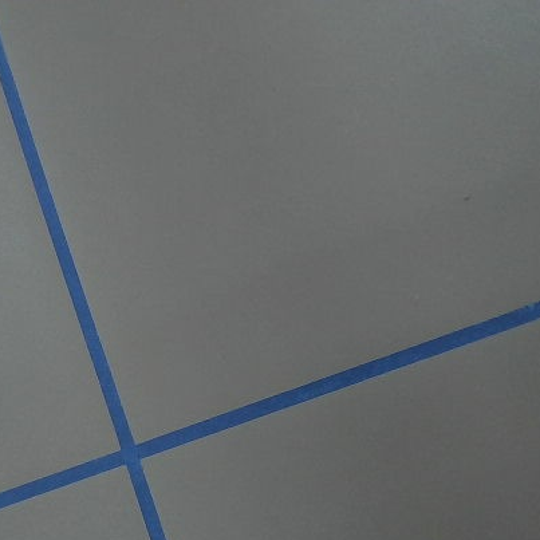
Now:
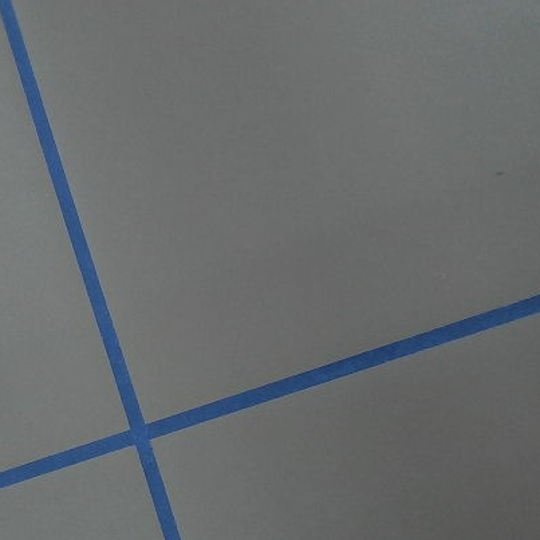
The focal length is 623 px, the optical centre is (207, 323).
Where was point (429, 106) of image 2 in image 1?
[397, 136]
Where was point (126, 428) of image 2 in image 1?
[117, 448]
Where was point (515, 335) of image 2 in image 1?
[485, 352]
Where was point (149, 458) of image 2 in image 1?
[139, 478]
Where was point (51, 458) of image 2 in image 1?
[46, 479]
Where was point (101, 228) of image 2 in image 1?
[90, 258]
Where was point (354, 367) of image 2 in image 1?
[333, 386]
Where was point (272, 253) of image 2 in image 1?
[253, 279]
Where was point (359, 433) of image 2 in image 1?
[339, 449]
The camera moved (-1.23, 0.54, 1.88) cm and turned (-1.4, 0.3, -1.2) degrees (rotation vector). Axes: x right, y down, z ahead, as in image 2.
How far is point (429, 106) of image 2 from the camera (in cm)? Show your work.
Same point in image 1: (397, 136)
Lens distortion: small
Corrected for the turn = (397, 136) rotated by (1.4, -0.3, 1.2) degrees = (399, 124)
Shift in x = 399 − 429 = -30 px
Pixels from centre = 399 − 207 = 192 px
Depth = (focal length × move right − pixels from centre × move ahead) ÷ shift = (623 × (-1.23) − 192 × 1.88) ÷ (-30) = (-766.29 − 360.96) ÷ (-30) = -1127.25 ÷ (-30) = 37.6 cm
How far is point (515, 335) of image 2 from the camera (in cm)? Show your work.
Same point in image 1: (485, 352)
Lens distortion: small
Corrected for the turn = (485, 352) rotated by (1.4, -0.3, 1.2) degrees = (480, 342)
Shift in x = 480 − 515 = -35 px
Pixels from centre = 480 − 207 = 273 px
Depth = (focal length × move right − pixels from centre × move ahead) ÷ shift = (623 × (-1.23) − 273 × 1.88) ÷ (-35) = (-766.29 − 513.24) ÷ (-35) = -1279.53 ÷ (-35) = 36.6 cm
